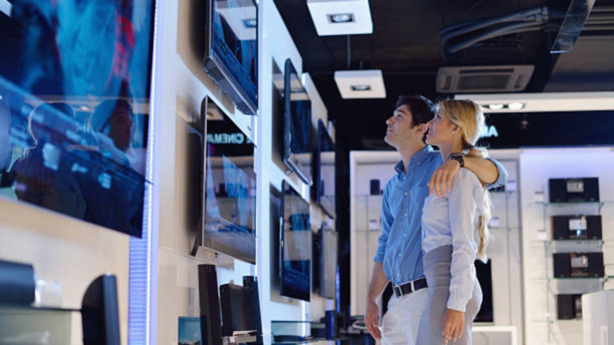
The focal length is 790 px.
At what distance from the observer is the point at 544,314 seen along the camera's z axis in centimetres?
800

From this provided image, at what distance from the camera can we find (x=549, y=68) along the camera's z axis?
747 cm

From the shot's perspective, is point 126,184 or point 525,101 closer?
point 126,184

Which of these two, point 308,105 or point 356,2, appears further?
point 308,105

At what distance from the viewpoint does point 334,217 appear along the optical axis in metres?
7.40

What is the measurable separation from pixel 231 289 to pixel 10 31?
1434mm

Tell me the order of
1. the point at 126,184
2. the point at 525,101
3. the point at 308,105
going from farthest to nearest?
1. the point at 525,101
2. the point at 308,105
3. the point at 126,184

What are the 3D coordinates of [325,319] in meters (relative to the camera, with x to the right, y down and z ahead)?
(0.14, 1.14, 6.14)

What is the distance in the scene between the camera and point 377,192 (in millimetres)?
8578

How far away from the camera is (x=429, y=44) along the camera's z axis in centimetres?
747

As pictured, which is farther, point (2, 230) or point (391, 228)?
point (391, 228)

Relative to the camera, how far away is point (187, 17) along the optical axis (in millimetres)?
2992

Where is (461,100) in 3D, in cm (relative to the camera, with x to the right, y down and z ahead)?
(55, -26, 282)

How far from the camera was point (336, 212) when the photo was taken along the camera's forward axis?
25.4 ft

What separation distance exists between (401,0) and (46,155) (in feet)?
17.0

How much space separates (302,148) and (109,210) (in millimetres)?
3350

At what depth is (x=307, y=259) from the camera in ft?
18.2

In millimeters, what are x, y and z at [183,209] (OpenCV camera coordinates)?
(-442, 133, 2840)

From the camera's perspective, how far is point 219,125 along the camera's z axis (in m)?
3.17

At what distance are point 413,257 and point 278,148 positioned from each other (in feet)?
7.15

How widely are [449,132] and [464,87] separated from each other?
13.7 ft

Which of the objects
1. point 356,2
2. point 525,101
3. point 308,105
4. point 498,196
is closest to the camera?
point 356,2

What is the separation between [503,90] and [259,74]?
3.29 meters
